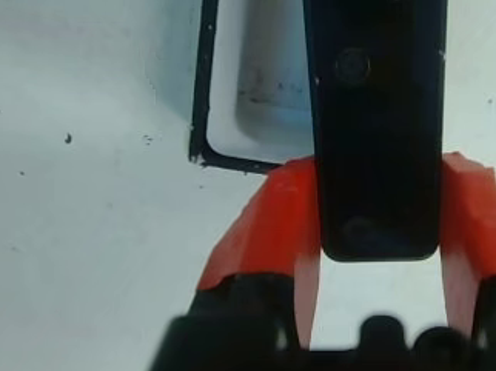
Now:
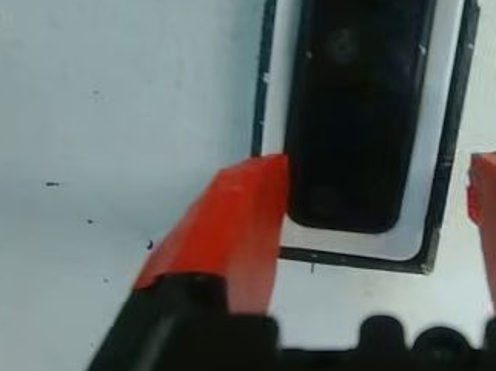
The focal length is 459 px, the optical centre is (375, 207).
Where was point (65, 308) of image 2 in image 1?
out of view
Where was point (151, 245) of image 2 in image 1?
[71, 139]
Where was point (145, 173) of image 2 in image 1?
[57, 60]
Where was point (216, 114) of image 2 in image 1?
out of view
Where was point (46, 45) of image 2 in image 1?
out of view
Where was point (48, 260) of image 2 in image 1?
out of view
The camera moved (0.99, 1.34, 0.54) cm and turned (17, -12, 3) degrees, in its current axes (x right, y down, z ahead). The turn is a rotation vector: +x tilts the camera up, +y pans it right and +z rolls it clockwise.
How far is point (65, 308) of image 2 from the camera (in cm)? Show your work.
Same point in image 1: out of view, so can't triangulate
Depth by eye ~ 13.4 cm
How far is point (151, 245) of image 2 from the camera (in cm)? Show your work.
Same point in image 1: (71, 139)
Lens distortion: small
Corrected for the turn = (71, 139) rotated by (-17, 12, -3) degrees = (194, 289)
Disparity in y = 289 - 245 = 44 px
Pixels from centre = 289 - 207 = 82 px
Depth = (focal length * move down - pixels from centre * move ahead) / disparity = (459 * 1.34 - 82 * 0.54) / 44 = (615.06 - 44.28) / 44 = 570.78 / 44 = 13.0 cm
